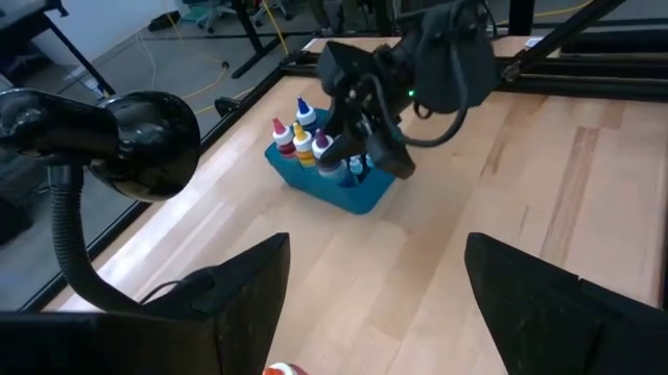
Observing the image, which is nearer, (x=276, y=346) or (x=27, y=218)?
(x=276, y=346)

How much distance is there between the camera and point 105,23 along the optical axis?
13.319 ft

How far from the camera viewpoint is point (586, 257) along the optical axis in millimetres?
348

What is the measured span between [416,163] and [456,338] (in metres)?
0.254

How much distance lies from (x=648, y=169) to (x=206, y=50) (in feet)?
12.973

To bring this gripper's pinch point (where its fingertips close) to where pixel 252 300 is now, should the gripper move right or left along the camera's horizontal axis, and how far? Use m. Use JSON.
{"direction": "left", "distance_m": 0.031}

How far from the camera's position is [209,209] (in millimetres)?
569

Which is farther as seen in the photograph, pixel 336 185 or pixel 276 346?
pixel 336 185

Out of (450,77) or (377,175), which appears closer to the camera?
(450,77)

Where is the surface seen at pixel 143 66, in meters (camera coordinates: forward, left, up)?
(3.818, 2.206, 1.426)

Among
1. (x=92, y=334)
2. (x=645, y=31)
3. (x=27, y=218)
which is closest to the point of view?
(x=92, y=334)

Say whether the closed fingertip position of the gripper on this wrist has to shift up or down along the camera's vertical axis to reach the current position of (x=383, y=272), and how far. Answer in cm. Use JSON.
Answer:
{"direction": "down", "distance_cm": 7.8}

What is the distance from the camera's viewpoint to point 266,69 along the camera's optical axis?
2870mm

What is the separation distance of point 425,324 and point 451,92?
233 mm

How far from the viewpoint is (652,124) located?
0.431m

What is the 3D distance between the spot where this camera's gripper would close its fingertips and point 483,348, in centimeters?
28.1

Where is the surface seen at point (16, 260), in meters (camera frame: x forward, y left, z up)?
(2.090, 2.002, -0.436)

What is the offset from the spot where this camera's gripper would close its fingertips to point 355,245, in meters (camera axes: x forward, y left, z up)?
(0.331, -0.013, -0.051)

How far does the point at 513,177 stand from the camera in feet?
1.440

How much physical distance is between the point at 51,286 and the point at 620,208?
2.628 ft

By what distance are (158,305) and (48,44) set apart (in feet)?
14.023

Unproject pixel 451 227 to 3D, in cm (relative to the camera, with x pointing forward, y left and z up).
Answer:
(41.6, -14.0, -4.5)

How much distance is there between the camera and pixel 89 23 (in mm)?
3916

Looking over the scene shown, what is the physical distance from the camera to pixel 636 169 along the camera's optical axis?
39.8cm

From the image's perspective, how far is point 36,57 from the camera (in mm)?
2990

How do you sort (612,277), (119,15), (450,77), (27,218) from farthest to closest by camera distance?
(119,15)
(27,218)
(612,277)
(450,77)

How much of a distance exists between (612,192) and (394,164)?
0.892 ft
